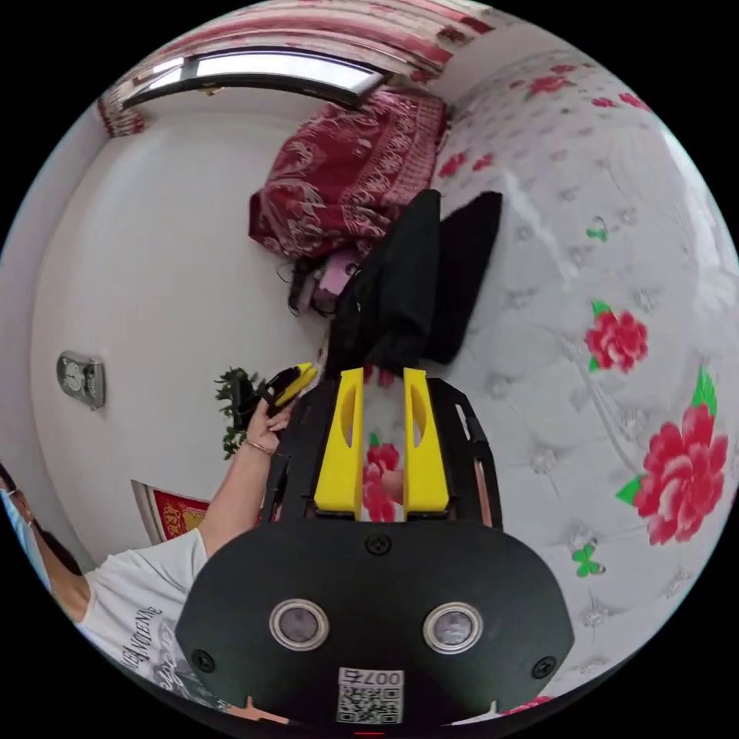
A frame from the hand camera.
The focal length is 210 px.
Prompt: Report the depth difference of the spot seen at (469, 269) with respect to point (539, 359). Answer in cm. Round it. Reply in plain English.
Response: 10 centimetres behind.

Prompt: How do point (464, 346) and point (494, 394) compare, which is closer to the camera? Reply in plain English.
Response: Point (494, 394) is the nearer one.

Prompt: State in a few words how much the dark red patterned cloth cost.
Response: Can't tell from the photo

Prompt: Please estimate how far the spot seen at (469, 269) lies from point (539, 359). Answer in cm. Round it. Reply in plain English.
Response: I get 20 centimetres.

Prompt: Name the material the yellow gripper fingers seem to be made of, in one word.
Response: Plastic

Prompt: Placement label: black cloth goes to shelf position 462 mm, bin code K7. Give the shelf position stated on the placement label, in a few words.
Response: 462 mm

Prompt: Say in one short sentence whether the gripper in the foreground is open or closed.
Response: The gripper is open.

